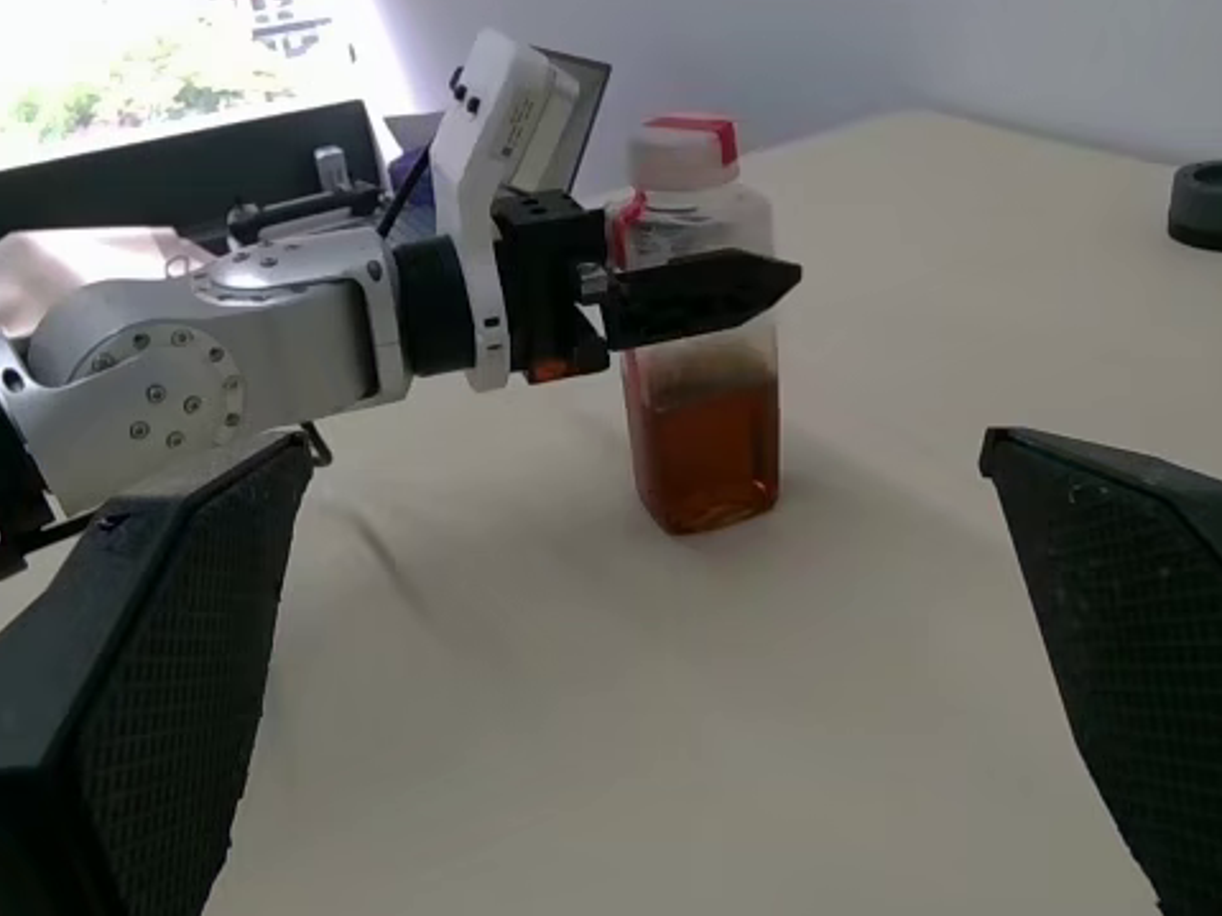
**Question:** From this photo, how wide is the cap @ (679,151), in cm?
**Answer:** 3.7

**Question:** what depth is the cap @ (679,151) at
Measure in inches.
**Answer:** 13.8

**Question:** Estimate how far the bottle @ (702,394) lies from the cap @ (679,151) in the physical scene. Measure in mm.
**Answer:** 92

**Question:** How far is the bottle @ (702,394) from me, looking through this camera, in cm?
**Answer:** 38.0

